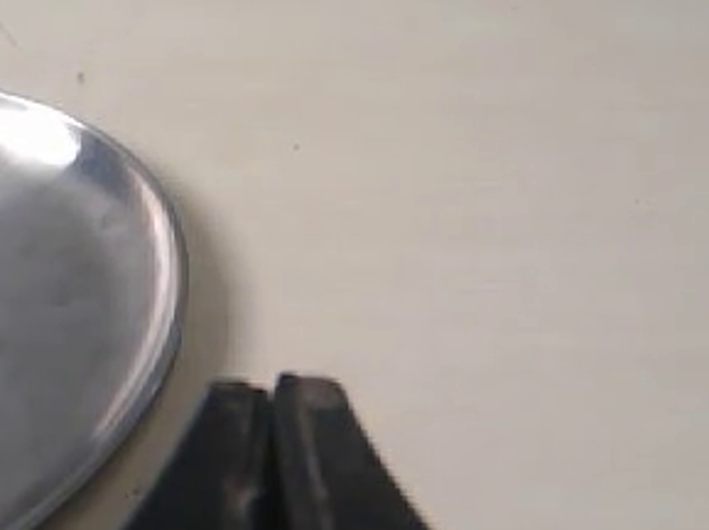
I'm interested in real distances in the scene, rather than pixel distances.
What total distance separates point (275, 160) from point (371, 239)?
6.0 centimetres

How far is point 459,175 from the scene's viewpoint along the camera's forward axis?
1.537ft

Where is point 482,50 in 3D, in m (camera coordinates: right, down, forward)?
(0.058, -0.097, 0.542)

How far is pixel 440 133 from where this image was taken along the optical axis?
0.49m

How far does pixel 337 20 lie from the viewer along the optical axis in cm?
56.0

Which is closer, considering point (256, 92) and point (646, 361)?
point (646, 361)

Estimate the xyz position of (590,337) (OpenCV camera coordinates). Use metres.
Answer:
(0.076, 0.023, 0.404)

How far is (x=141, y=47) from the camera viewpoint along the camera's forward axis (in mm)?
534

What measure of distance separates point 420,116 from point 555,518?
0.665 feet

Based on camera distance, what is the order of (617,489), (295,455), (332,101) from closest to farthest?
1. (295,455)
2. (617,489)
3. (332,101)

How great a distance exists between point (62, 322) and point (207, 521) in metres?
0.32

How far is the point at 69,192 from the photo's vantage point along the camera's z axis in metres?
0.44

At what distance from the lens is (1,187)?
0.44m

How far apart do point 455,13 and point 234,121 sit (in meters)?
0.14

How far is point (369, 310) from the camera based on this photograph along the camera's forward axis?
40.9 cm

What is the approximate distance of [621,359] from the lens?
15.65 inches

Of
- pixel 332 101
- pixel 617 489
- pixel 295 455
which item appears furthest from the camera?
pixel 332 101

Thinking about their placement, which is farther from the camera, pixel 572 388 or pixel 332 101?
pixel 332 101

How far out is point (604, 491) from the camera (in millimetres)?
356

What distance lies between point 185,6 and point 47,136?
136 mm

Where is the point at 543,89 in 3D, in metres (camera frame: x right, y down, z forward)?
(0.081, -0.075, 0.519)

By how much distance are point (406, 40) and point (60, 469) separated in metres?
0.28
